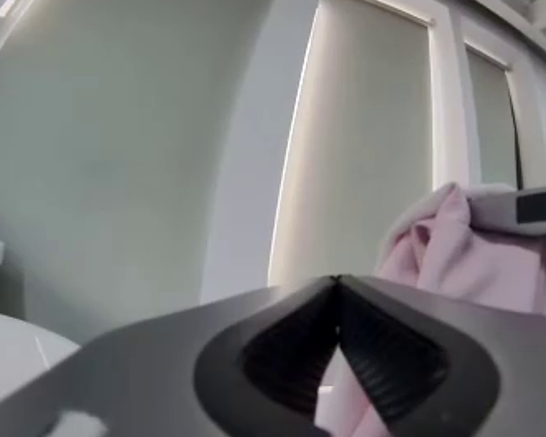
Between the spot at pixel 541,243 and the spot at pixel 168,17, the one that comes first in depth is the spot at pixel 541,243.
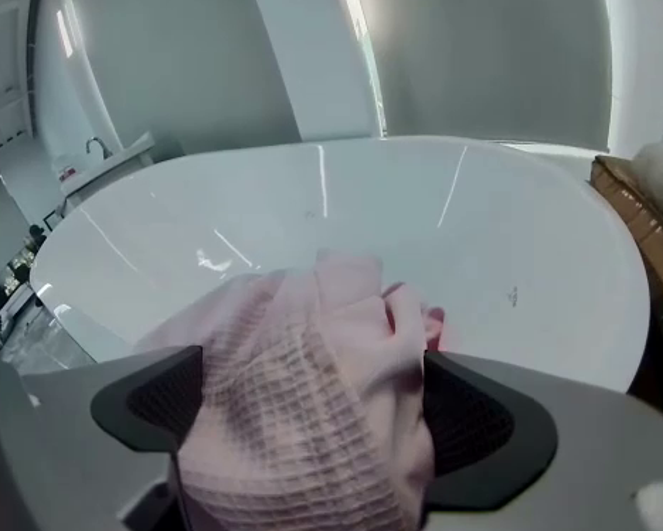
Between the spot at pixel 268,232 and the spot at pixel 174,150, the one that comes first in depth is the spot at pixel 268,232.
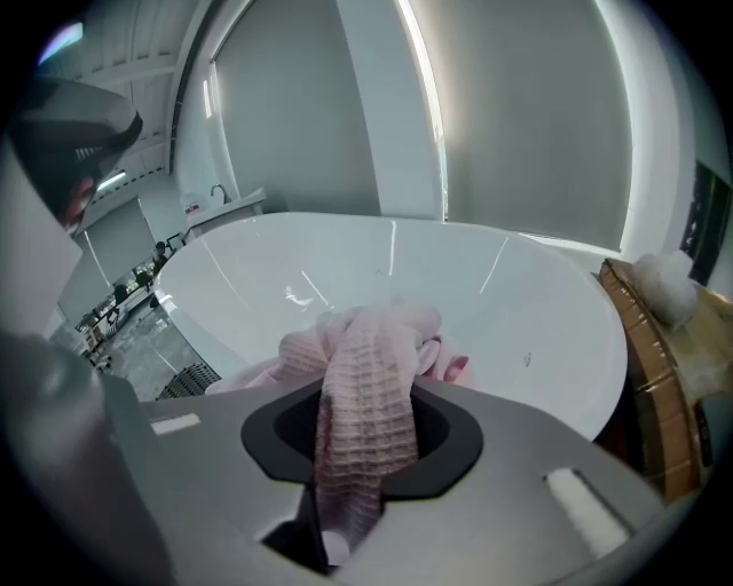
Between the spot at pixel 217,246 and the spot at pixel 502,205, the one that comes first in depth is the spot at pixel 502,205.
